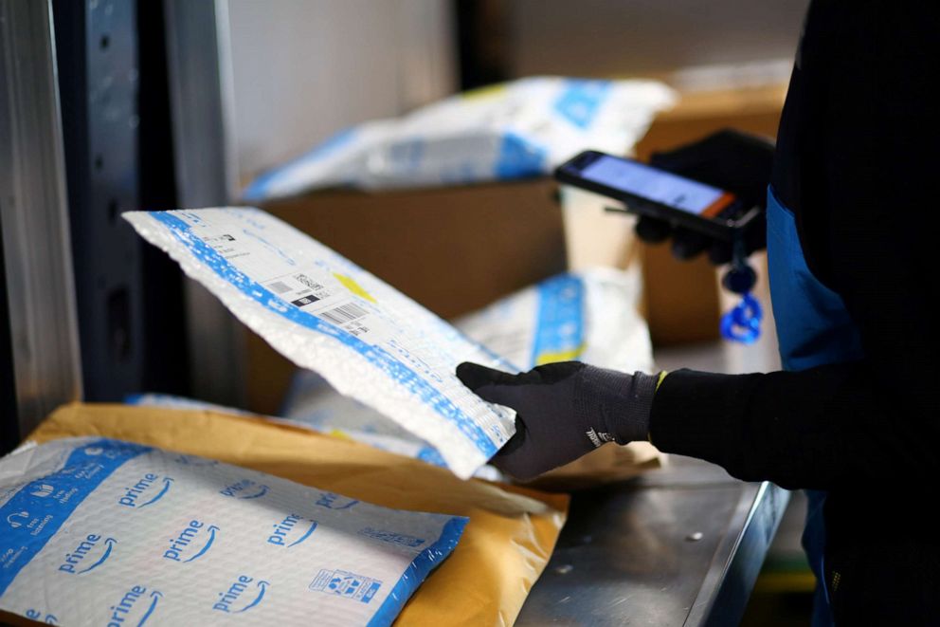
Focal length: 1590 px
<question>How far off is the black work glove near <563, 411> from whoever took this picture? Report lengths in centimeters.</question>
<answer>130.8 centimeters</answer>
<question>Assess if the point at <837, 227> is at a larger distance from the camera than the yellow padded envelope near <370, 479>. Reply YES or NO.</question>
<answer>NO</answer>
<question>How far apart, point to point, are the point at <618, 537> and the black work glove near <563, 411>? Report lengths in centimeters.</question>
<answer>18.6 centimeters</answer>
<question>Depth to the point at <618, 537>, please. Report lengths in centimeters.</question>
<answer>143.6 centimeters</answer>
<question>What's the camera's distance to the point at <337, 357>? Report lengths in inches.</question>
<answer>47.4 inches</answer>
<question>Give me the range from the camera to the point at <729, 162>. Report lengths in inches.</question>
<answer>67.4 inches</answer>
